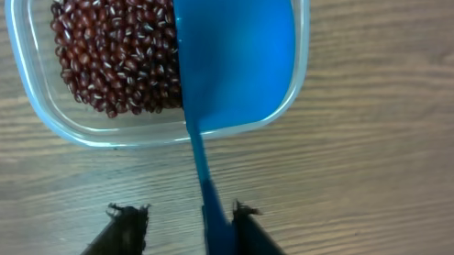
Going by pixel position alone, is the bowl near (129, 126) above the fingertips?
yes
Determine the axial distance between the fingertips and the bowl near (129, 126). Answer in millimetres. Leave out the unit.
106
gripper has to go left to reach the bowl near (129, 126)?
yes
